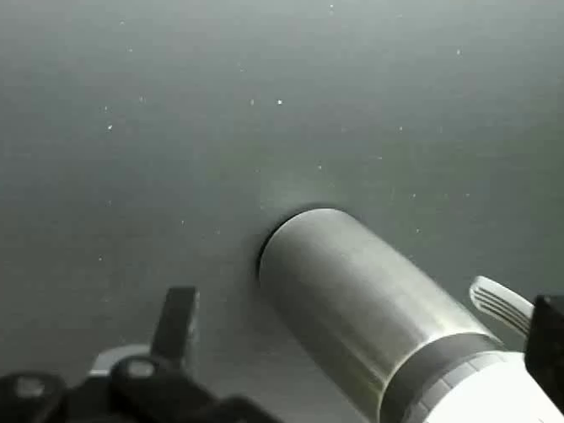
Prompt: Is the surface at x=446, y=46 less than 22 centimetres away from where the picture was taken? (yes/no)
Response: no

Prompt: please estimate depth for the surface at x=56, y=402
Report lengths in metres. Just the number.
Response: 0.102

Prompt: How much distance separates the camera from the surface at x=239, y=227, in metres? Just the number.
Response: 0.470

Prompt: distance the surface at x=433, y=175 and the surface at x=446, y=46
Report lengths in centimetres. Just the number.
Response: 10.0

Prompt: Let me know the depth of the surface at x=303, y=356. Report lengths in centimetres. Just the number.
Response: 52.2

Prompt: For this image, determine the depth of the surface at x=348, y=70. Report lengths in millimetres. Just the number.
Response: 462

